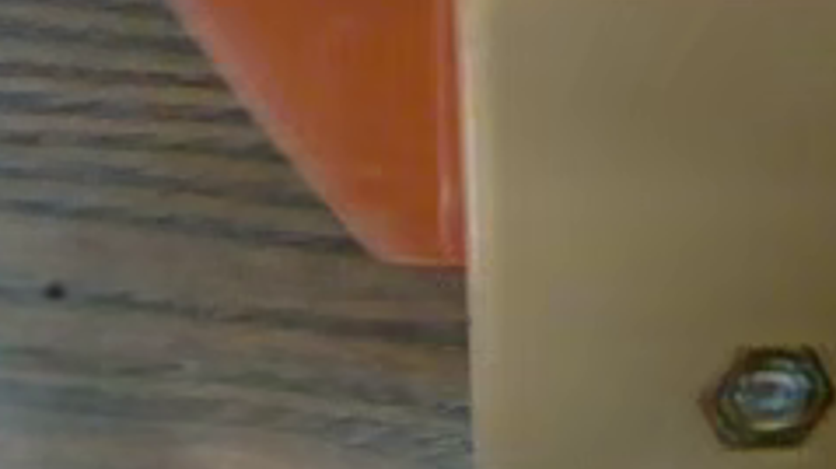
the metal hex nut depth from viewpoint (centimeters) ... 6.6
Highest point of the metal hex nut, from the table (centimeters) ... 1.7
